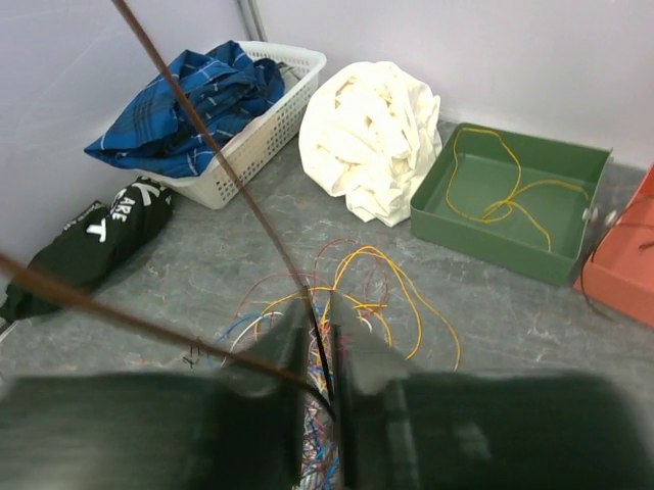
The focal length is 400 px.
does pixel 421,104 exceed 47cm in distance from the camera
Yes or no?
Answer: Yes
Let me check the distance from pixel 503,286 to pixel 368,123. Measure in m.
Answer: Around 0.304m
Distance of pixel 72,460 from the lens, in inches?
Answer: Around 1.2in
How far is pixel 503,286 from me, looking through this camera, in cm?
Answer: Around 47.9cm
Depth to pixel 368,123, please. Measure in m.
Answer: Around 0.602m
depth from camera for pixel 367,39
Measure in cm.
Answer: Around 68.7cm
